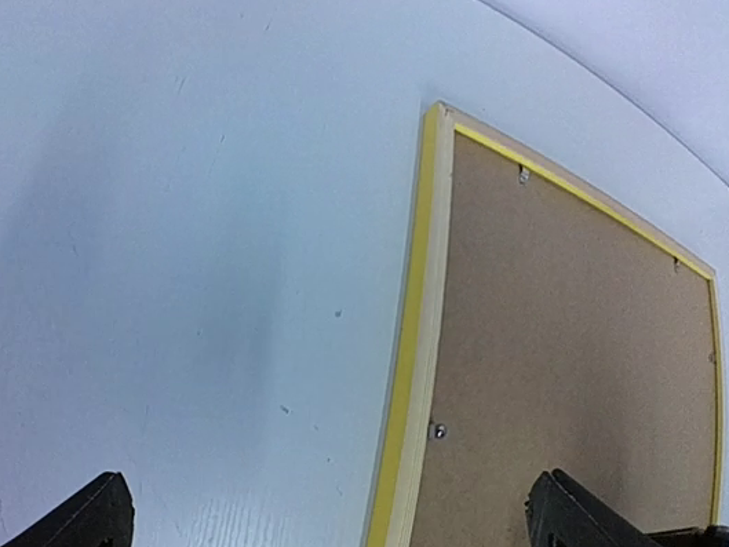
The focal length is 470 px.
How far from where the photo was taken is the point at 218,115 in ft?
0.887

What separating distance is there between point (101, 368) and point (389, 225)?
19.1 centimetres

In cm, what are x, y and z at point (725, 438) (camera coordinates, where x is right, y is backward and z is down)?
(43.4, -42.5, 19.7)

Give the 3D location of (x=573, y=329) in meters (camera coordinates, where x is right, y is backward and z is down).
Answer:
(0.164, -0.341, 0.044)

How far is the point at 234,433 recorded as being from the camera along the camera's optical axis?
22.2 centimetres

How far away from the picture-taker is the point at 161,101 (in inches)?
10.11

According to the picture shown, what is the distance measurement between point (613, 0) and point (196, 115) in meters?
0.478

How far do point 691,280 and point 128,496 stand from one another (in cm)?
58.2

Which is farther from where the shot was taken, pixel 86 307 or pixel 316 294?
pixel 316 294

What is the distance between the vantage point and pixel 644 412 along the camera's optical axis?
359mm

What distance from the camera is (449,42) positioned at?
0.393 meters

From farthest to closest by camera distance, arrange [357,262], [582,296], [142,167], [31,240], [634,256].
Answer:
1. [634,256]
2. [582,296]
3. [357,262]
4. [142,167]
5. [31,240]

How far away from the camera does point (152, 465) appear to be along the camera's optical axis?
0.654 feet

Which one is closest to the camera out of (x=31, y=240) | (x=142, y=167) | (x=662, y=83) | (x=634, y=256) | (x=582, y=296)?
(x=31, y=240)

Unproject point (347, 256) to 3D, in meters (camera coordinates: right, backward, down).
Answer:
(-0.010, -0.280, -0.010)

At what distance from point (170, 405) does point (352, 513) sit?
0.113 m

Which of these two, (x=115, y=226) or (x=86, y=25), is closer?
(x=115, y=226)

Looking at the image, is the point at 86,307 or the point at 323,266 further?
the point at 323,266

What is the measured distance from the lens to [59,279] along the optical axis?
0.204 meters

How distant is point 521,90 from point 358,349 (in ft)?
1.017

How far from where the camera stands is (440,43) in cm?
38.6

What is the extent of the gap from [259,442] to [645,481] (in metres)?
0.338

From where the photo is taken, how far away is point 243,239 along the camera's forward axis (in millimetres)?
254
